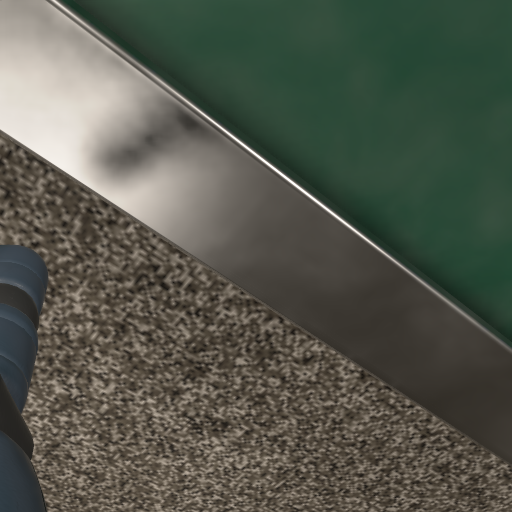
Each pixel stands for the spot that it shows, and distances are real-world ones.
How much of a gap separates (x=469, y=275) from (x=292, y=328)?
96.8 cm

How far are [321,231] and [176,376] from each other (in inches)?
44.48

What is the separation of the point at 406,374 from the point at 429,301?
1.58 inches

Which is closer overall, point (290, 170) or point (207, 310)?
point (290, 170)

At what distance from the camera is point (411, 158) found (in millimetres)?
176

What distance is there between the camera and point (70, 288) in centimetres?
110.2

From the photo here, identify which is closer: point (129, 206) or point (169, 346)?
point (129, 206)

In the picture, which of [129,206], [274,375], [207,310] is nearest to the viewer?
[129,206]

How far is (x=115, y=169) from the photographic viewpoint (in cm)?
16.7

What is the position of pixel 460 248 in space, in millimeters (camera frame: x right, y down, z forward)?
(83, -3, 195)

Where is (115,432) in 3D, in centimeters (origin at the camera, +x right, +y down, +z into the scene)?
(-39.5, 49.6, 134.6)

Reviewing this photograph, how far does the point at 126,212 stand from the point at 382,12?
0.109 metres

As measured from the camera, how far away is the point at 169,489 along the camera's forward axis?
1475 mm

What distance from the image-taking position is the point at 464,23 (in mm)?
154

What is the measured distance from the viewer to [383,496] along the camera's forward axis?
4.868ft

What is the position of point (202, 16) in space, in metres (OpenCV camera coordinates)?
(-0.017, -0.077, 0.153)

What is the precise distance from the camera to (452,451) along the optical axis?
1375 mm

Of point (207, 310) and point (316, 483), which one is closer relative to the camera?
point (207, 310)

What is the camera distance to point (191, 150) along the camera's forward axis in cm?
16.3

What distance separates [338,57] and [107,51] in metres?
0.074

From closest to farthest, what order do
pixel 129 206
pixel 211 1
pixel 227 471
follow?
pixel 211 1
pixel 129 206
pixel 227 471

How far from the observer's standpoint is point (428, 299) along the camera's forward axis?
7.61 inches

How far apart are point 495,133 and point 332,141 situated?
5.8 centimetres
